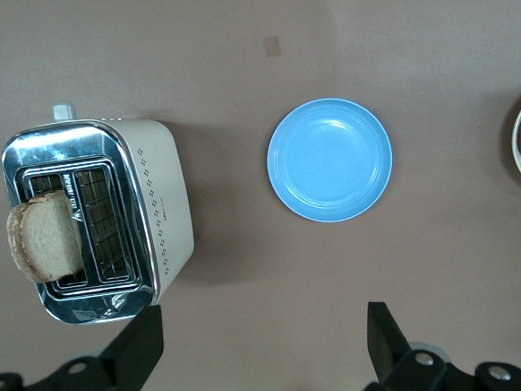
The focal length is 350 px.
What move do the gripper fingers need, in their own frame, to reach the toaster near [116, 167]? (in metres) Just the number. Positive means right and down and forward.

(-0.187, -0.056, 0.236)

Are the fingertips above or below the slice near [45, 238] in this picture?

below

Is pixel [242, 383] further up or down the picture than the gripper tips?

down

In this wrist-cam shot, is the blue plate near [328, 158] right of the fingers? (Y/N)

Y

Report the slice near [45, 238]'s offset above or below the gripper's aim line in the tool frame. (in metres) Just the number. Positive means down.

0.024

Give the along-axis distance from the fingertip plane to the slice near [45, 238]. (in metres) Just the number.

0.222

